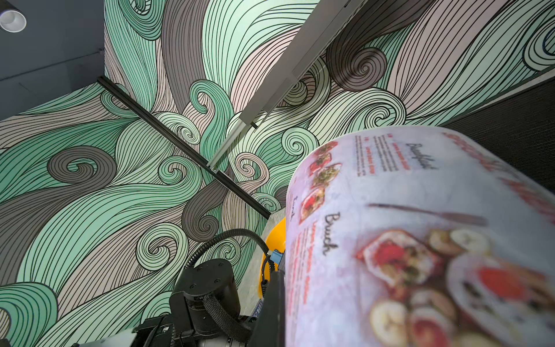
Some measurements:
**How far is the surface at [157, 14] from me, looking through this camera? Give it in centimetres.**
The surface at [157, 14] sits 60.2 centimeters from the camera.

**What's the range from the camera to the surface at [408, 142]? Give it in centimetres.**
The surface at [408, 142] has a depth from the camera of 9.7 centimeters.

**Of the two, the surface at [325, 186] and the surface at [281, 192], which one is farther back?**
Of the surface at [325, 186] and the surface at [281, 192], the camera is farther from the surface at [281, 192].

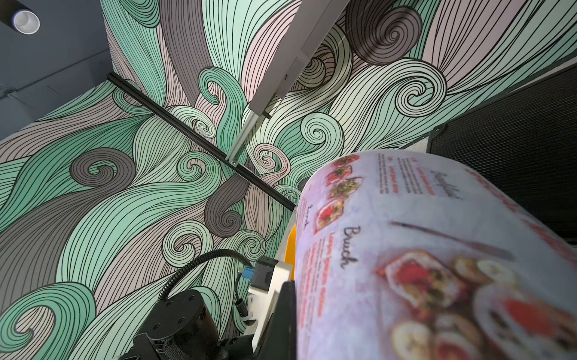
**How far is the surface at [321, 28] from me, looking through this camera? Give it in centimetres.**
The surface at [321, 28] sits 34.0 centimeters from the camera.

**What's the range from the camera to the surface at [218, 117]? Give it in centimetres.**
The surface at [218, 117] has a depth from the camera of 79.4 centimeters.

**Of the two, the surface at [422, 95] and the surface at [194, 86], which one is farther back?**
Of the surface at [422, 95] and the surface at [194, 86], the camera is farther from the surface at [194, 86].

